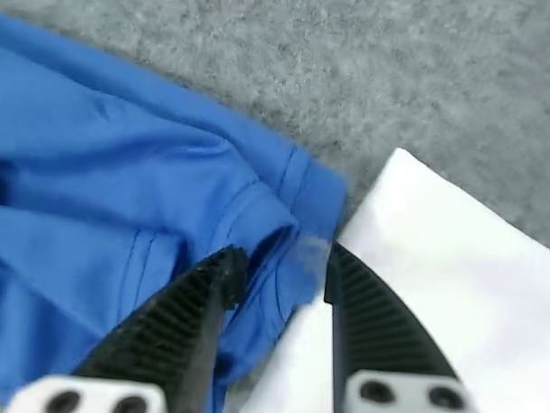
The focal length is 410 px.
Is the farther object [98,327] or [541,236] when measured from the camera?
[541,236]

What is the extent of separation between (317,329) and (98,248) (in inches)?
3.53

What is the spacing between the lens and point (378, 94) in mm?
152

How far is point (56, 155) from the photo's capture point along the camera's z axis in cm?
13.1

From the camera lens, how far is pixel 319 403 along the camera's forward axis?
0.174 metres

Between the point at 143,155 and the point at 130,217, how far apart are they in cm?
2.2

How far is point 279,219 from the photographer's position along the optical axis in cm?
12.8

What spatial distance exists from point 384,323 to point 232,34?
107mm

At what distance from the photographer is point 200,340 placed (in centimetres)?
9.4

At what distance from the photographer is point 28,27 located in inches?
5.08

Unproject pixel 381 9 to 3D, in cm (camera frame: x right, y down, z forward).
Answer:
(3.7, -6.8, 14.2)

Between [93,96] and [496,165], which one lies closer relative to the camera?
[93,96]

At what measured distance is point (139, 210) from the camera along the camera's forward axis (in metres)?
0.139

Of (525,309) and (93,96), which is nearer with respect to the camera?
(93,96)

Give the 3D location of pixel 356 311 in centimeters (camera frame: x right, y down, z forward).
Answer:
(2.0, 2.6, 10.2)

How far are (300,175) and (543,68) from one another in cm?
9.8

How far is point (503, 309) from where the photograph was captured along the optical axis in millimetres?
167

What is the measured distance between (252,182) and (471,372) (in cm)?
13.1

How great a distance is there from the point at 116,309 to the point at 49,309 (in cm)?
2.7

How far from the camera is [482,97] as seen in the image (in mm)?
154

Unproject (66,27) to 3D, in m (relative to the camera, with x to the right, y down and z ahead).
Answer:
(-0.072, -0.062, 0.141)
